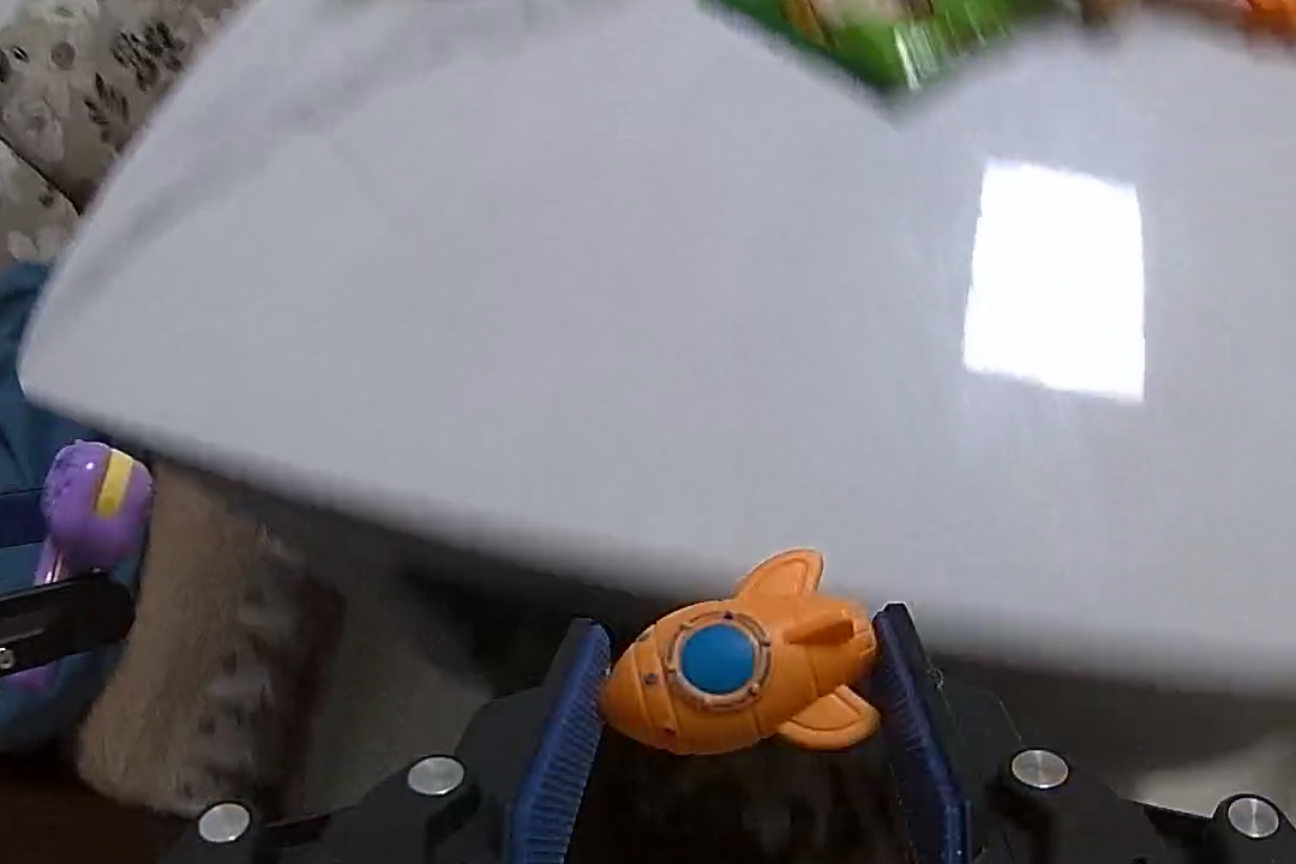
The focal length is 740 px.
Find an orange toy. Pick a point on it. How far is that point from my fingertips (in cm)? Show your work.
Where the fingertips would meet: pixel (746, 658), depth ≈ 12.9 cm
Orange toy: pixel (723, 675), depth ≈ 10.5 cm
Forward = object depth − fingertip depth = 10.5 − 12.9 = -2.4 cm
Right of the fingertips ≈ -0.4 cm
Down from the fingertips ≈ -0.4 cm
Total distance = √(forward² + right² + down²) = √((-2.4)² + (-0.4)² + (-0.4)²) = 2.5 cm
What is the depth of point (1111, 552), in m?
0.152
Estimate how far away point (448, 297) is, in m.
0.213
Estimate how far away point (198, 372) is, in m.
0.225
